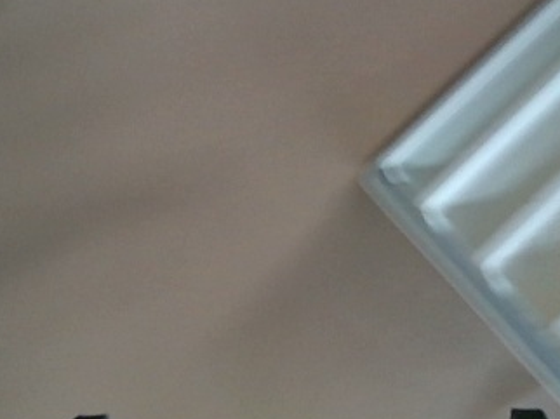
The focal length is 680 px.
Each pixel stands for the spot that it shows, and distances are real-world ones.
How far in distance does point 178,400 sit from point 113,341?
0.08 metres

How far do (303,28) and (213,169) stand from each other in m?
0.11

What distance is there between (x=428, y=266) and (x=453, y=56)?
17.6cm

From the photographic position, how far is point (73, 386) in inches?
19.80

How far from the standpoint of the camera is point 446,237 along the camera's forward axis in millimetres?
402

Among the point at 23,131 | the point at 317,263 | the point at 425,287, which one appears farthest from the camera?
the point at 425,287

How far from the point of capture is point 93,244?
0.46m

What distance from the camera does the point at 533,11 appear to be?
468 mm

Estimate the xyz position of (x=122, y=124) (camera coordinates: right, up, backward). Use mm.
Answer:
(-96, 53, -426)

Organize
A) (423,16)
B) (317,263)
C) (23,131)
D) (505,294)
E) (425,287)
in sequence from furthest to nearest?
1. (425,287)
2. (317,263)
3. (423,16)
4. (23,131)
5. (505,294)

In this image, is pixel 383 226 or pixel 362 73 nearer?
pixel 362 73

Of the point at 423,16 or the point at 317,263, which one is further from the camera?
the point at 317,263

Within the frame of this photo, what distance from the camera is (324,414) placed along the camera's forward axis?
23.11 inches

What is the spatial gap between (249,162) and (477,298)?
0.18 meters

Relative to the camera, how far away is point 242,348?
53.0 cm

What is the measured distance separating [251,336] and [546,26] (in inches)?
12.52

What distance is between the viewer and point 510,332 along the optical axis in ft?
1.09

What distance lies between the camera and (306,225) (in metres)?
0.50

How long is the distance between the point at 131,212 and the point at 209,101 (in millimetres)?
90

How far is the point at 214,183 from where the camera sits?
46.2 cm

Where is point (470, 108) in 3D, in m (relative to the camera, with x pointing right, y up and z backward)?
(0.137, 0.072, -0.470)

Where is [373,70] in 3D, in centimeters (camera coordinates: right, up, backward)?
(6.4, 9.6, -45.6)

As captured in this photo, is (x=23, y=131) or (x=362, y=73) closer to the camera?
(x=23, y=131)
